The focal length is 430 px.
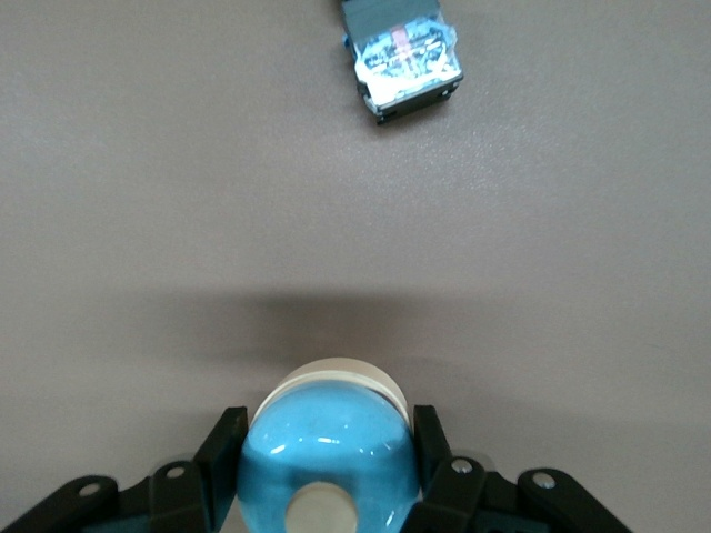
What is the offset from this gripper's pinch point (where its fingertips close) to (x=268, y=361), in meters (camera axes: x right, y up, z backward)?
(-0.029, 0.018, -0.027)

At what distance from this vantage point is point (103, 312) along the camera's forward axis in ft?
0.631

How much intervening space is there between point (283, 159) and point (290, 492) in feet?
0.410

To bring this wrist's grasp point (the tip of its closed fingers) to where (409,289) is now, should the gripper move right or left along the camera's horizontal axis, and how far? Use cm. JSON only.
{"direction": "right", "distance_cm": 3.3}

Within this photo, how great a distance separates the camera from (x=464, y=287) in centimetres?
18.1

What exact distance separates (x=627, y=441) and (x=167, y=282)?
21.2 cm

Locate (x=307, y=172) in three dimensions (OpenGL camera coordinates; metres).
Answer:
(-0.021, 0.040, -0.180)

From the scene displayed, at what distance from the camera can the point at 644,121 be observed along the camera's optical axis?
17.0cm

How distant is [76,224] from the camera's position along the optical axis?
18.9cm

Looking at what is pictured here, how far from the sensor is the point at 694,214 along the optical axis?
0.172 metres

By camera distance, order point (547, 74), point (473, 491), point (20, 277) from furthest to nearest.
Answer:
point (20, 277) → point (547, 74) → point (473, 491)

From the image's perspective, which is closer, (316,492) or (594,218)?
(316,492)

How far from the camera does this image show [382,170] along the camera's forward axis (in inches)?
7.01

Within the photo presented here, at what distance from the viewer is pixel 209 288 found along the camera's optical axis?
0.618 feet

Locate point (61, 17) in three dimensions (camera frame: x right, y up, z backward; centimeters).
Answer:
(-12.5, 10.6, -18.0)

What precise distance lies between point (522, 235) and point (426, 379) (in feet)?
0.240

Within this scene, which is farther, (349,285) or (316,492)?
(349,285)

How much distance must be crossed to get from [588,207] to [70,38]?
22.8 centimetres

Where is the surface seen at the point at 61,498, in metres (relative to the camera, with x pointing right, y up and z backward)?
(-0.070, -0.054, -0.101)

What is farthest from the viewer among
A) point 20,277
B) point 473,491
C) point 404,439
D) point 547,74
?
point 20,277

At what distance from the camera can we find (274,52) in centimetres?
17.6

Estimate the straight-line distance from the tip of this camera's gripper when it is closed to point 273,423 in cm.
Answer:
4.0

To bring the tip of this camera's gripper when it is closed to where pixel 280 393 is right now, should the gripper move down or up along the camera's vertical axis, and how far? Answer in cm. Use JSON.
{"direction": "up", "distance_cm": 1.8}

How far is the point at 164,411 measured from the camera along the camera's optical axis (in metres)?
0.196

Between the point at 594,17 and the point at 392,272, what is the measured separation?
12.8cm

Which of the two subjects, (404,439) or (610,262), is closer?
(404,439)

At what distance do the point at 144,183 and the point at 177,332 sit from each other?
0.219ft
